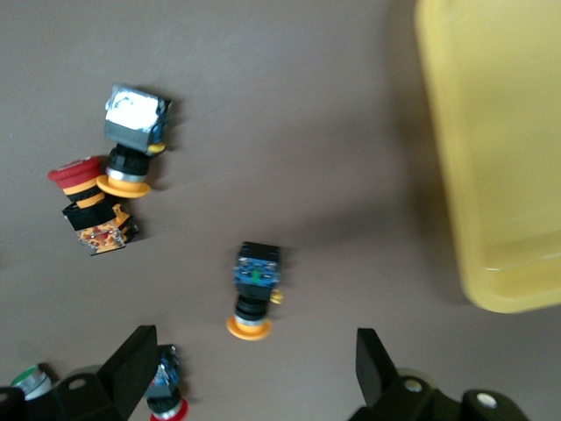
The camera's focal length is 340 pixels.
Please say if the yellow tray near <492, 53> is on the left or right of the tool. Confirmed: right.
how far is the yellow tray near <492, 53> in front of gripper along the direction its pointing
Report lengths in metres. About 0.089 metres along the axis.
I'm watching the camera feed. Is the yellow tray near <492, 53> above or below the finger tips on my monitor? In the picture, the yellow tray near <492, 53> is above the finger tips.
